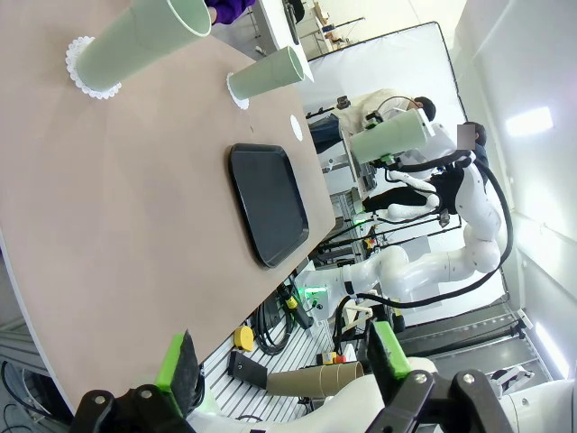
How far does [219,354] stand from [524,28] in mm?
4226

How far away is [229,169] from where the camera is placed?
0.635 meters

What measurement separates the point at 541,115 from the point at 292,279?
3671mm

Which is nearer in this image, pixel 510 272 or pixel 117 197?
pixel 117 197

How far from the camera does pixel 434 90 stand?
10.981 ft

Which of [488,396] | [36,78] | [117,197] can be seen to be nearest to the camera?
[488,396]

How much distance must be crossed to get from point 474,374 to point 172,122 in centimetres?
51.2

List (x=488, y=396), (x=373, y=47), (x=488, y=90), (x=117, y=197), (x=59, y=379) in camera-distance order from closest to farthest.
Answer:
1. (x=488, y=396)
2. (x=59, y=379)
3. (x=117, y=197)
4. (x=373, y=47)
5. (x=488, y=90)

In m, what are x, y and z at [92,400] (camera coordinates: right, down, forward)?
(-0.059, 0.055, 0.079)

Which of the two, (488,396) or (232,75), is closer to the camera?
(488,396)

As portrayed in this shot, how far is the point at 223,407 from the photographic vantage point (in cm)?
63.9

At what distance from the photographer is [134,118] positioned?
1.314ft

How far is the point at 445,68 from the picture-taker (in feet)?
10.580

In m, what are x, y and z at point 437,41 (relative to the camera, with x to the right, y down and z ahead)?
(1.814, -2.133, 3.127)

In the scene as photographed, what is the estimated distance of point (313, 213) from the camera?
3.554ft

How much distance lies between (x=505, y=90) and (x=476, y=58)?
844 millimetres

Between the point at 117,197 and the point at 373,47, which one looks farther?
the point at 373,47

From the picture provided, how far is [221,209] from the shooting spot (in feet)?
1.878

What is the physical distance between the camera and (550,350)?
9.739ft

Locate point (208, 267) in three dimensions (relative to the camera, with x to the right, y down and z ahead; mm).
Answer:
(-114, 67, 493)

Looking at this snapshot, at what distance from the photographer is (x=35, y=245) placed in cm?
23.5

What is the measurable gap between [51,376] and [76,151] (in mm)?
229

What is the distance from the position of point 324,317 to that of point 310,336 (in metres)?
0.083
